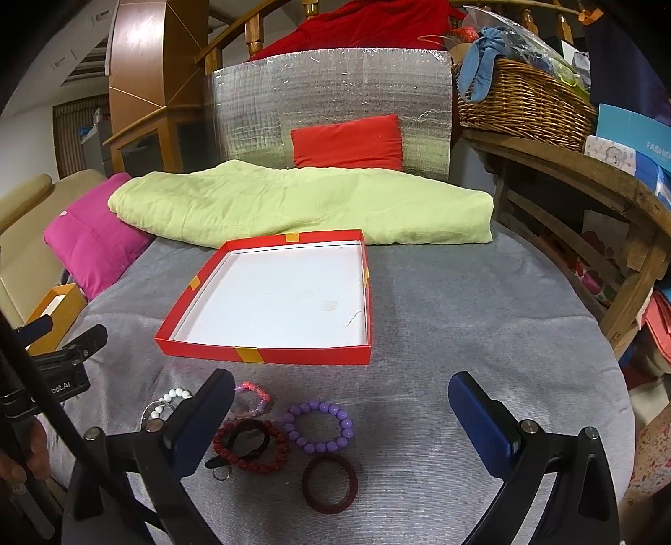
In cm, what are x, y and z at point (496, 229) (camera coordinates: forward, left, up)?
(49.3, -35.5, 15.1)

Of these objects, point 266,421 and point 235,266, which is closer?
point 266,421

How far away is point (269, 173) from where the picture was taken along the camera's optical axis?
2.206 feet

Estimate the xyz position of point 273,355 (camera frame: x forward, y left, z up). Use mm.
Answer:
(249, 67, -60)

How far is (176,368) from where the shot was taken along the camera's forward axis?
0.257m

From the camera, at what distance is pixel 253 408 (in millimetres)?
219

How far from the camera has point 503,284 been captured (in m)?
0.357

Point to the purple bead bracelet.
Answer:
(319, 449)

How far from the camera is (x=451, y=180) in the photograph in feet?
2.987

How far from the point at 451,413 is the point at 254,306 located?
271 mm

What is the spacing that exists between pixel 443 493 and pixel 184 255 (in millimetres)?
592

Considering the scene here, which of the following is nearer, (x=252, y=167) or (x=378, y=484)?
(x=378, y=484)

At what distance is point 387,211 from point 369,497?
43.9 centimetres

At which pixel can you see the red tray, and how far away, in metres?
(269,356), 0.252 metres

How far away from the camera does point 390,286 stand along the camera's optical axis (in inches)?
14.22

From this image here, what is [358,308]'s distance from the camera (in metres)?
0.324

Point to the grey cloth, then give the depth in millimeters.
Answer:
(461,319), 307 millimeters

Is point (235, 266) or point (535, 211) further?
point (535, 211)

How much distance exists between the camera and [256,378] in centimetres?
24.9

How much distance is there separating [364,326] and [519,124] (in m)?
0.625
